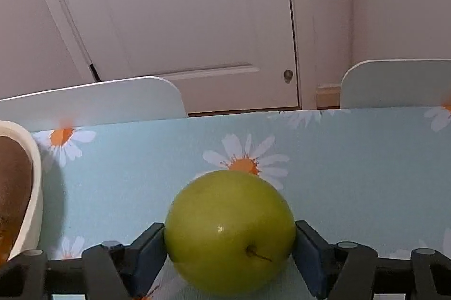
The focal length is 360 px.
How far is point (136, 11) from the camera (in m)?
1.09
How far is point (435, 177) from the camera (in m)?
0.18
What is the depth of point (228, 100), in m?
1.35
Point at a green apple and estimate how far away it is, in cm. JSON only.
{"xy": [230, 227], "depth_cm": 12.4}
